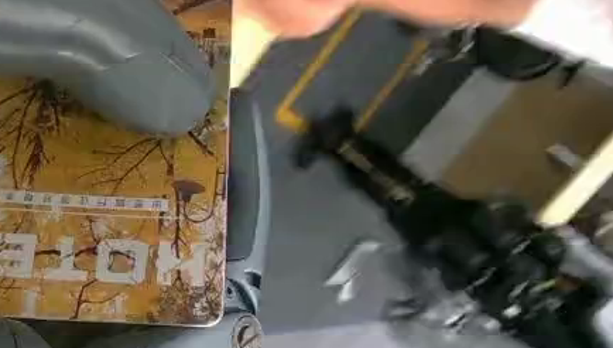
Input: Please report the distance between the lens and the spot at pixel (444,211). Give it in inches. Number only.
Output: 84.9
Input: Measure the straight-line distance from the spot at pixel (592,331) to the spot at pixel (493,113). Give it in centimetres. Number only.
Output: 142.8
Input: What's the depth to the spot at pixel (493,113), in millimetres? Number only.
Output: 3054
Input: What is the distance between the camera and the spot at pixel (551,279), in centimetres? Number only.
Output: 198.0
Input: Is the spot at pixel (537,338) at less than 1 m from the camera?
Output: No.
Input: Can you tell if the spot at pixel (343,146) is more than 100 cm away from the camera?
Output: Yes.
